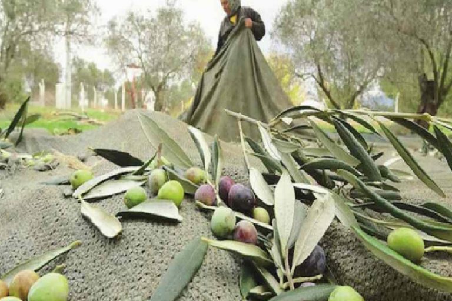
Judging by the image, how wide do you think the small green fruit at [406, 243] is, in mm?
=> Around 16 millimetres.
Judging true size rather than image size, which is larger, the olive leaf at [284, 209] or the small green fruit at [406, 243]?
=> The olive leaf.
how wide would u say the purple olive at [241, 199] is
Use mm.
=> Around 19 millimetres.
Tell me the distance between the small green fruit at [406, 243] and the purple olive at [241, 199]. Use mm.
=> Around 102 millimetres.
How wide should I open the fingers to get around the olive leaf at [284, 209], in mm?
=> Around 11 millimetres.
